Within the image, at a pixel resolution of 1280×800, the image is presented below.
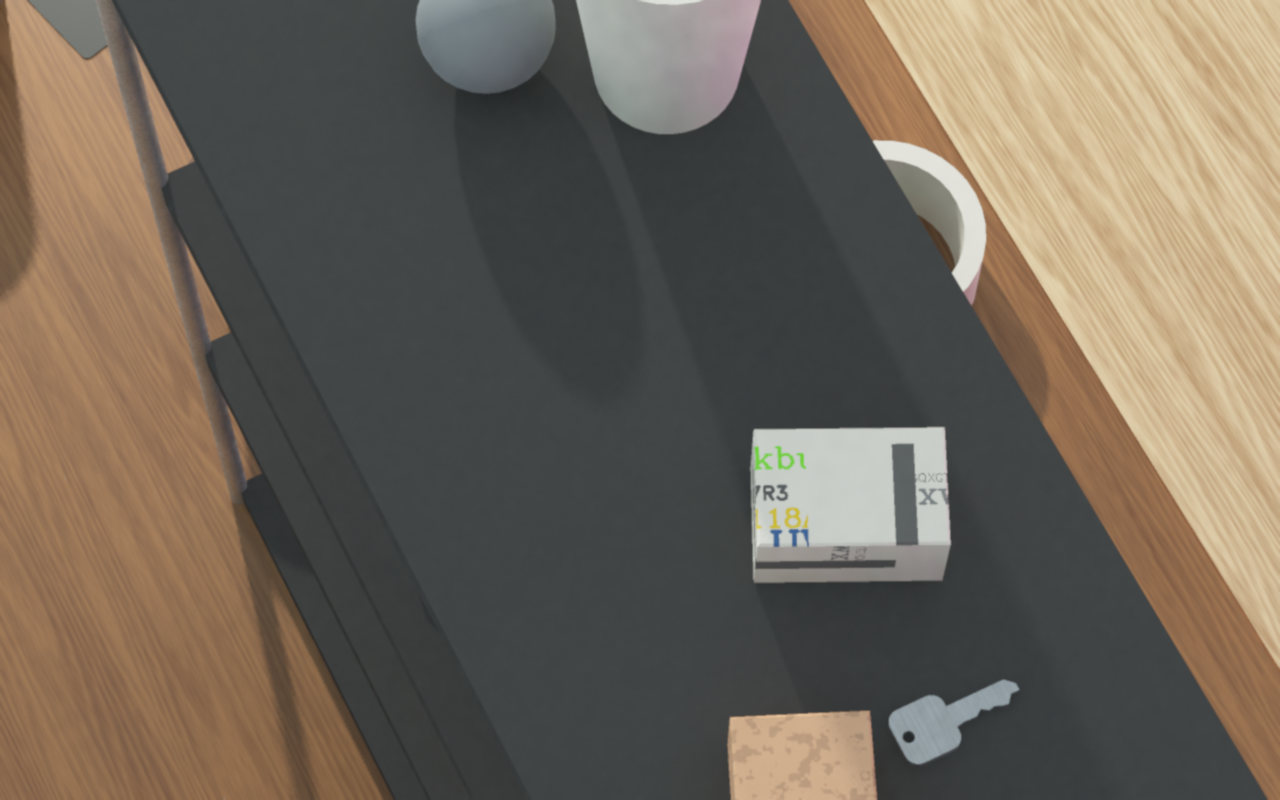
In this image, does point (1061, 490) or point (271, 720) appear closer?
point (1061, 490)

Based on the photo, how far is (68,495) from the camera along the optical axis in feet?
5.66

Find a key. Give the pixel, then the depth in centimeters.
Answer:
(942, 721), 116.1 centimeters

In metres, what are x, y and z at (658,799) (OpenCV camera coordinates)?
(0.006, 0.126, 1.154)

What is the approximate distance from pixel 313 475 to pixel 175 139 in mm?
470

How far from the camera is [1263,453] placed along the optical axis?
8.020ft

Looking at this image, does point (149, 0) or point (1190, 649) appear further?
point (1190, 649)

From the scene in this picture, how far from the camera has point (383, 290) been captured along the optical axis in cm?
122.2

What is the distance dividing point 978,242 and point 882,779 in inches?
23.91

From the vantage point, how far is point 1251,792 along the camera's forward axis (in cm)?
115.5

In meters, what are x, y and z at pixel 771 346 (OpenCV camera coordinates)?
(0.044, -0.018, 1.215)

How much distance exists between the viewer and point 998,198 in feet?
8.26

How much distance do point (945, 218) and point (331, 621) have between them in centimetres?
35.4

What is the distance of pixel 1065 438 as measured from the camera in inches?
68.48

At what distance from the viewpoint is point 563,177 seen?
123.9cm

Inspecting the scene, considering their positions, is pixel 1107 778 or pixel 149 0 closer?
pixel 1107 778

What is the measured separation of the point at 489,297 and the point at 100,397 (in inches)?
22.24

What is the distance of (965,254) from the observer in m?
1.72
